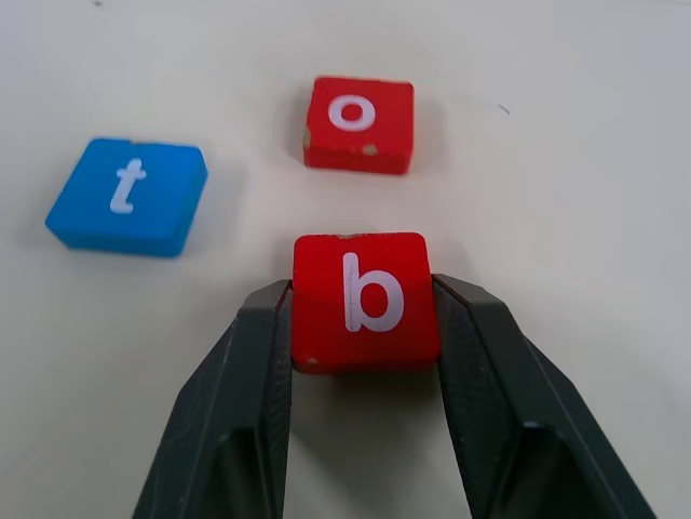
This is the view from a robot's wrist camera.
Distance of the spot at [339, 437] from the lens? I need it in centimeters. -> From where the picture was taken, the spot at [339, 437] is about 9.1 centimeters away.
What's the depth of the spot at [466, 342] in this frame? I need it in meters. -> The spot at [466, 342] is at a depth of 0.075 meters.
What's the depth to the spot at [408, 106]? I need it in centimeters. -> Measured from the camera, the spot at [408, 106] is 12.7 centimeters away.
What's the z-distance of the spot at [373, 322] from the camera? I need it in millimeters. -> In camera coordinates, the spot at [373, 322] has a depth of 91 millimeters.
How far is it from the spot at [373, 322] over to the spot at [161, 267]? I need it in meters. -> Straight-line distance, the spot at [373, 322] to the spot at [161, 267]: 0.056 meters.
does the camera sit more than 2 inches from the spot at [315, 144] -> Yes
